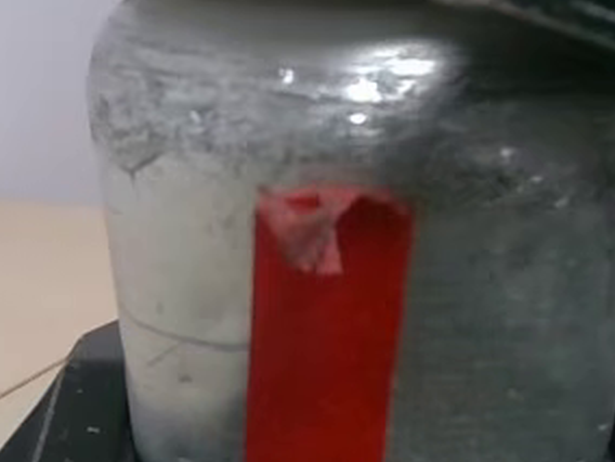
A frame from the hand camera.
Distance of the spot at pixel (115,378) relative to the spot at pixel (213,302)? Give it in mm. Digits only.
21

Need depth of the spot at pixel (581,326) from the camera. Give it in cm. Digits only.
6

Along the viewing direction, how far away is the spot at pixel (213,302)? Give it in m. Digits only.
0.06

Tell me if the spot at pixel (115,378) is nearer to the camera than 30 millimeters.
no

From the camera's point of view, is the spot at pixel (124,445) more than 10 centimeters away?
no

